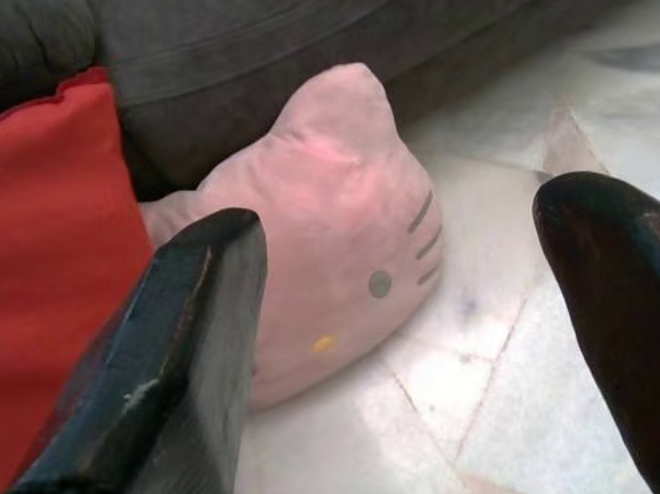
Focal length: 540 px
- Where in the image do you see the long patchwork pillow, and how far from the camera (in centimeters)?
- This photo doesn't show any long patchwork pillow.
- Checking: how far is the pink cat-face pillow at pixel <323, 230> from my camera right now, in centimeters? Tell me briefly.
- Roughly 59.5 centimetres.
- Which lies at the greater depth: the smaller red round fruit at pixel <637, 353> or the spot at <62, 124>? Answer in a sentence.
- I can't tell, because I don't see any smaller red round fruit.
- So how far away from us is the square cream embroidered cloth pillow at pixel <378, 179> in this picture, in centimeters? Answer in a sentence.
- I can't spot any square cream embroidered cloth pillow.
